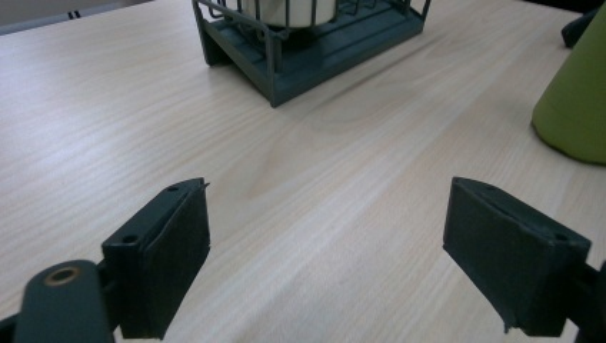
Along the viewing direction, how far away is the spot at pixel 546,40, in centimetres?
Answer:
about 35.3 cm
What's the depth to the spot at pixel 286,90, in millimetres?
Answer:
about 239 mm
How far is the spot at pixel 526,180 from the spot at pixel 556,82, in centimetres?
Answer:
about 7.4 cm
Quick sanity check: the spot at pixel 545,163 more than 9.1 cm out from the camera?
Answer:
yep
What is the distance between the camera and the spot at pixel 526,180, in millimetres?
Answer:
about 196 mm
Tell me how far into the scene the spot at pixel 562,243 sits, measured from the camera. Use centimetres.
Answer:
about 5.5 cm
